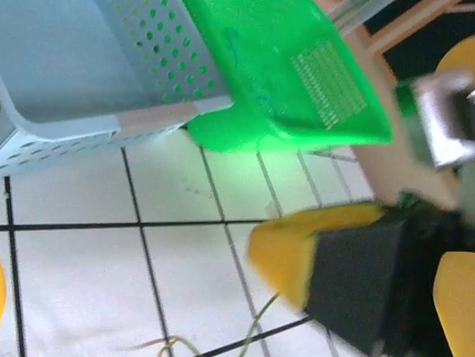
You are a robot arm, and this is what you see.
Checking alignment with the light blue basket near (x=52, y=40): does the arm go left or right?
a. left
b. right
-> a.
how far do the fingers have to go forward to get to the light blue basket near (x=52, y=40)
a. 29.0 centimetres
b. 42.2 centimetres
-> a.
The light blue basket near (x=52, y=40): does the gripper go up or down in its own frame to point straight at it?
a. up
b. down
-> b.
